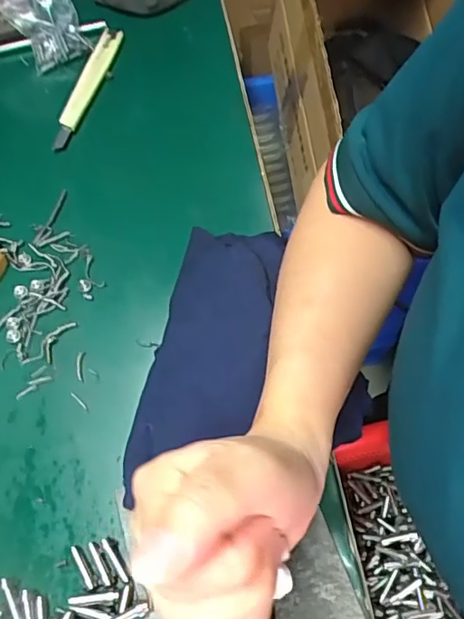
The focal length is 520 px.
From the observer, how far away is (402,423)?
24.1 centimetres

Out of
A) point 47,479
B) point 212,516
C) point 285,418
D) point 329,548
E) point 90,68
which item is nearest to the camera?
point 212,516

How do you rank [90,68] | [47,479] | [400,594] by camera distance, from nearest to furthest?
[47,479]
[400,594]
[90,68]

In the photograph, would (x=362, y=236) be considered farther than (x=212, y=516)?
Yes

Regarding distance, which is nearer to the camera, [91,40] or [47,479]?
[47,479]

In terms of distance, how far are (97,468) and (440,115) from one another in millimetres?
268

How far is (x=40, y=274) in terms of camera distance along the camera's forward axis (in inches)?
15.12

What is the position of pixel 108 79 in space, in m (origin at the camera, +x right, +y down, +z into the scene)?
(-0.113, -0.209, 0.488)

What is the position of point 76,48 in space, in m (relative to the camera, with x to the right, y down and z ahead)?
(-0.145, -0.243, 0.503)

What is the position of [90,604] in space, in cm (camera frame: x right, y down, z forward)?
(-7.6, 15.9, 27.4)

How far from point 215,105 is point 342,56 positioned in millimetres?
389

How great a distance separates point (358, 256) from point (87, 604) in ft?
0.805

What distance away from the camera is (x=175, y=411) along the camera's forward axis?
0.296 meters

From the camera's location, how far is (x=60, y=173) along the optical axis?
436mm

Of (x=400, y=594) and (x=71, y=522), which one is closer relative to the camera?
(x=71, y=522)

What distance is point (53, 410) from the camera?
336 mm

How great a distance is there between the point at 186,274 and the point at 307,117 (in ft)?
1.289

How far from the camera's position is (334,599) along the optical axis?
26.9 centimetres

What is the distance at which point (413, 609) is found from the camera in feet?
1.144

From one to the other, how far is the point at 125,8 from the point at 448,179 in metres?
0.425

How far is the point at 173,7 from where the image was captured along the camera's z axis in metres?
0.525

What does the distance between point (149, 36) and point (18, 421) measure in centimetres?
38.9

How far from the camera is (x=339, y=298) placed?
28.9cm
